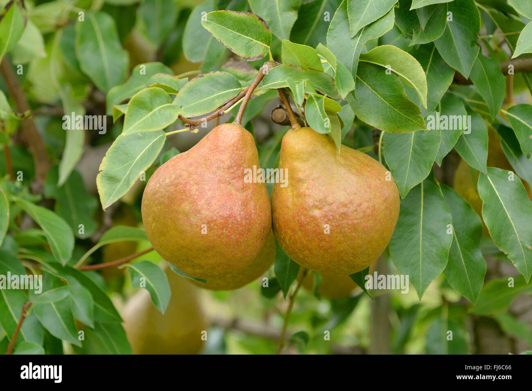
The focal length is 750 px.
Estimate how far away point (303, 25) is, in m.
0.507
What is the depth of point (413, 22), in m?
0.450
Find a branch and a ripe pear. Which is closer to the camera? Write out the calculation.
Branch: at (115, 261), depth ≈ 56.9 cm
Ripe pear: at (208, 206), depth ≈ 40.0 cm
Comparison: 40.0 < 56.9
Answer: ripe pear
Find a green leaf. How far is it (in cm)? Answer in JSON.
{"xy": [464, 248], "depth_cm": 47.8}
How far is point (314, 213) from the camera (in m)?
0.406
